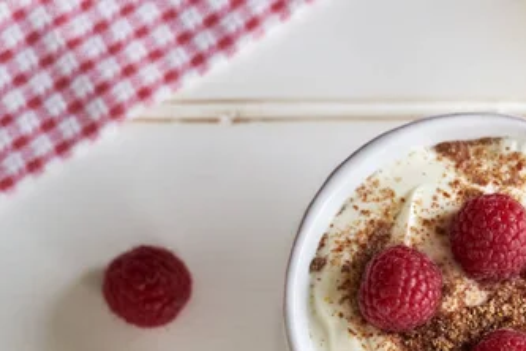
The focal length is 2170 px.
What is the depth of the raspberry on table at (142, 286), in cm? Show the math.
Opposite edges: (102, 286), (192, 286)
Actual span ~ 2.4 cm
Span in the image = 192 - 102 = 90 px
Depth = focal length * actual span / span in the image = 2170 * 2.4 / 90 = 57.9 cm
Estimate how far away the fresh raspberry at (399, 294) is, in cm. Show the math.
Opposite edges: (399, 244), (399, 333)
Actual span ~ 2.1 cm
Span in the image = 333 - 244 = 89 px
Depth = focal length * actual span / span in the image = 2170 * 2.1 / 89 = 51.2 cm
